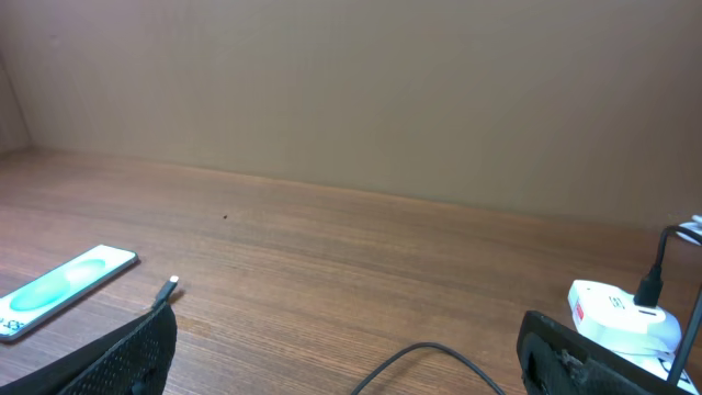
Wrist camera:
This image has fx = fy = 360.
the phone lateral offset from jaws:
Left: 32 centimeters.
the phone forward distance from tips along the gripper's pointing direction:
21 centimeters.
